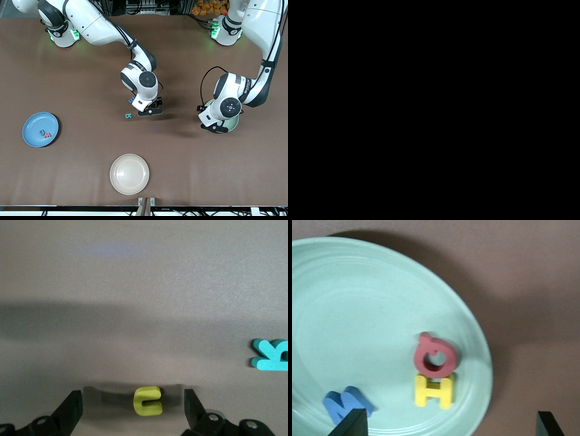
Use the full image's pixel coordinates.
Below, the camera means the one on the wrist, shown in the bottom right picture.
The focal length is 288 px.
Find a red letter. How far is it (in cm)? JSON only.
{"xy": [433, 355], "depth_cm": 21.5}
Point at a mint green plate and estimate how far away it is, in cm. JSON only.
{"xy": [342, 321], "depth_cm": 21.8}
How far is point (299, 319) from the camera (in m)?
0.220
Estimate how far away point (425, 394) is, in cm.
23.0
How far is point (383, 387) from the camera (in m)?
0.242
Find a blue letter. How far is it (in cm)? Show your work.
Location: (346, 403)
Edges: (327, 410), (367, 399)
Size in pixels = √((367 − 327)² + (410 − 399)²) = 41 px
Actual size ≈ 3.6 cm
Depth = focal length × actual size / size in pixels = 288 × 3.6 / 41 = 25.3 cm
